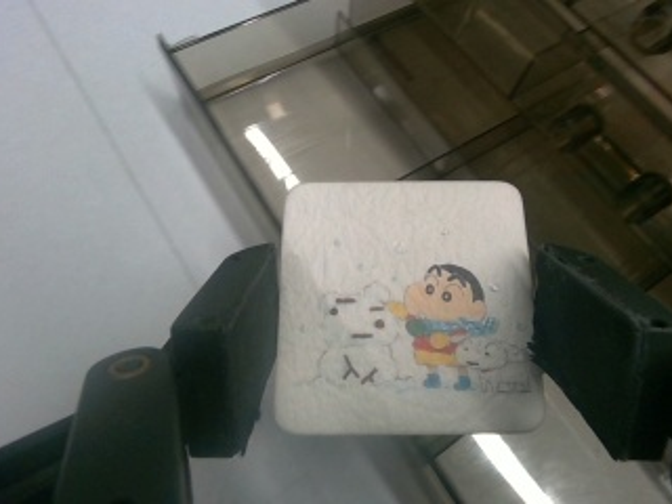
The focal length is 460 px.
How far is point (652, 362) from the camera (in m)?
0.063
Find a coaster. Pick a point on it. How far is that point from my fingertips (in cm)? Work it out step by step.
Where the fingertips would meet: at (402, 278), depth ≈ 11.2 cm
Coaster: at (406, 320), depth ≈ 8.6 cm
Ahead = object depth - fingertip depth = 8.6 - 11.2 = -2.6 cm
Right of the fingertips ≈ -0.1 cm
Down from the fingertips ≈ 0.6 cm
Distance = sqrt(ahead^2 + right^2 + down^2) = sqrt((-2.6)^2 + (-0.1)^2 + 0.6^2) = 2.7 cm
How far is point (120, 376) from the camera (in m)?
0.063
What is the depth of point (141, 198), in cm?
15.4
